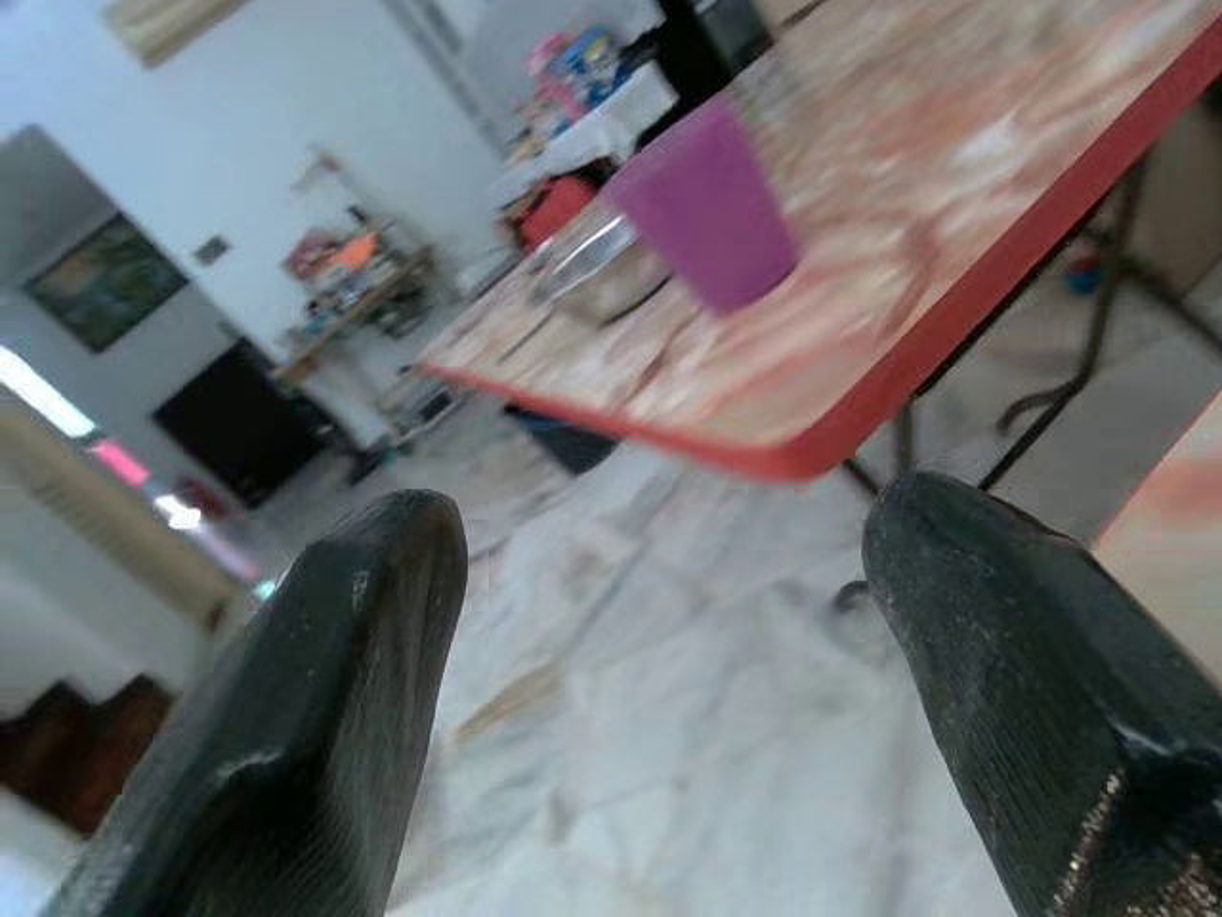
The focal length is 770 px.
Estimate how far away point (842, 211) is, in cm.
39.4
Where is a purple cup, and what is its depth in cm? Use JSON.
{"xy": [722, 203], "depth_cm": 34.8}
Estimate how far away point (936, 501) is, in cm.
8.3
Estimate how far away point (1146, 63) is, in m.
0.307
